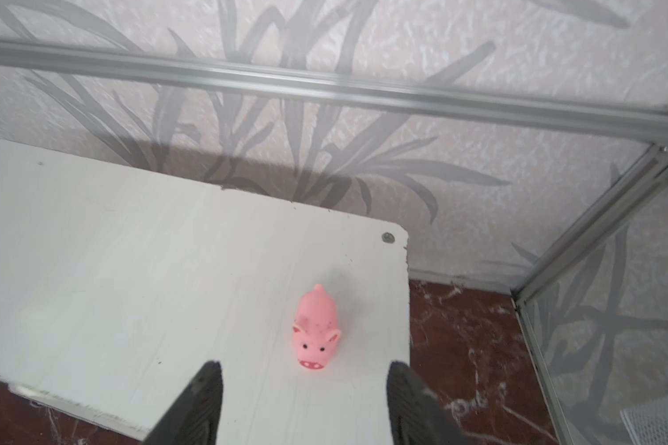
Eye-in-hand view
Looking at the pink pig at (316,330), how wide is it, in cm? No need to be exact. My estimate is 3 cm.
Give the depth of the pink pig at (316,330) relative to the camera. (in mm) Roughly 198 mm.
